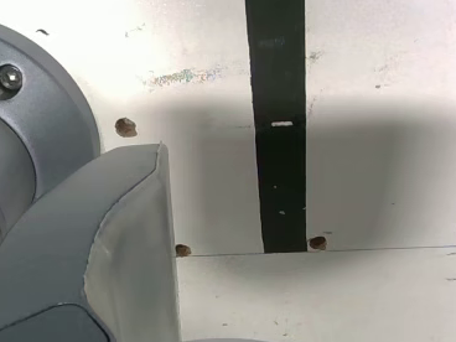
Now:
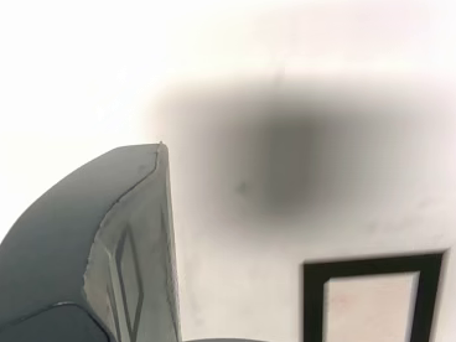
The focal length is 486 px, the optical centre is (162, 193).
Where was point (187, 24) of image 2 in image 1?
out of view
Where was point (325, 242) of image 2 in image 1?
out of view
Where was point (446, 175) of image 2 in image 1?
out of view
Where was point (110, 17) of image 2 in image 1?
out of view
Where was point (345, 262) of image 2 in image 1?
out of view
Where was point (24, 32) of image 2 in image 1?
out of view
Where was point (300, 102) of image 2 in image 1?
out of view
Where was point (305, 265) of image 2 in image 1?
out of view
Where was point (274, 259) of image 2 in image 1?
out of view
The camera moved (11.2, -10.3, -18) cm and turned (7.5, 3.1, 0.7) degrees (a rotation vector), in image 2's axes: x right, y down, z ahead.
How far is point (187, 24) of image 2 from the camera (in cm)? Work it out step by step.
Same point in image 1: out of view, so can't triangulate
Estimated depth ≈ 26.6 cm
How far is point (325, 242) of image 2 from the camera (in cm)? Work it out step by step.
Same point in image 1: out of view, so can't triangulate
Estimated depth ≈ 32.7 cm
